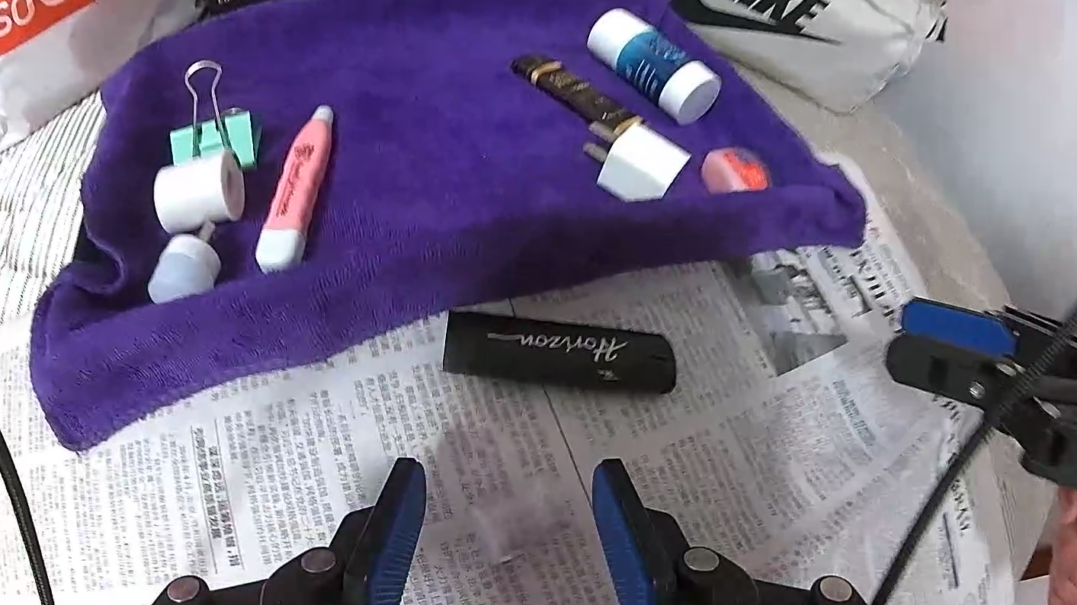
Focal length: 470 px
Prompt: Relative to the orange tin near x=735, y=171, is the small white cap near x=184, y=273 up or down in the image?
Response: down

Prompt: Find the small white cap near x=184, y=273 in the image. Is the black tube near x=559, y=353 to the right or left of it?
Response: right

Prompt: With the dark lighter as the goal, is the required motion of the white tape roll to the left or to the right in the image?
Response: right

